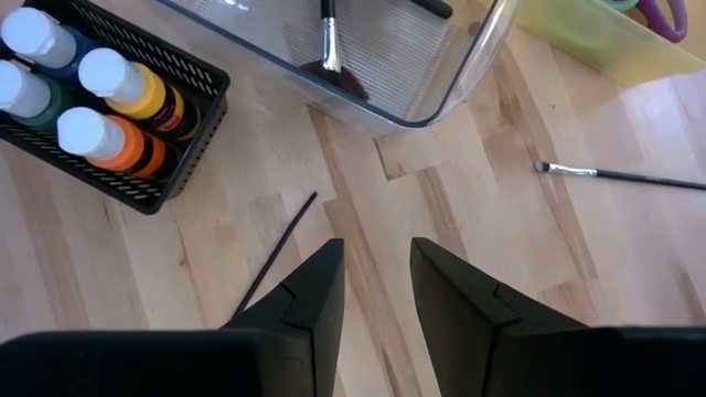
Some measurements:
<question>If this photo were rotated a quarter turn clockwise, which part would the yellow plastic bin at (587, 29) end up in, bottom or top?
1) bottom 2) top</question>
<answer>1</answer>
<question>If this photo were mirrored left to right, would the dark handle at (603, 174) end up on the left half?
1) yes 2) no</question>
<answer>1</answer>
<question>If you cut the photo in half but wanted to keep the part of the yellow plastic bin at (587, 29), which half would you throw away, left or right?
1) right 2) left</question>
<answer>2</answer>
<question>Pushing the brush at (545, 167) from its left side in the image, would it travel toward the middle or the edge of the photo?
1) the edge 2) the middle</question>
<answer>1</answer>
